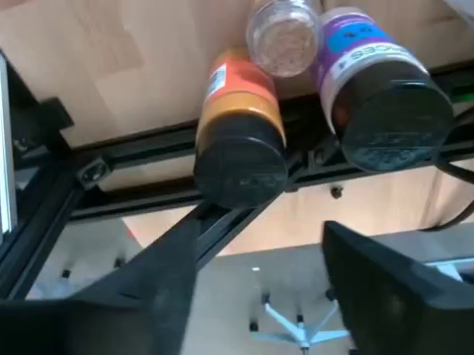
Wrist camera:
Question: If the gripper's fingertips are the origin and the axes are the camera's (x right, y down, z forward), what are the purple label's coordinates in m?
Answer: (0.052, -0.098, 0.059)

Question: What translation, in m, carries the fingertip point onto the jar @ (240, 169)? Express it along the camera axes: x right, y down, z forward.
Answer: (-0.007, -0.024, 0.044)

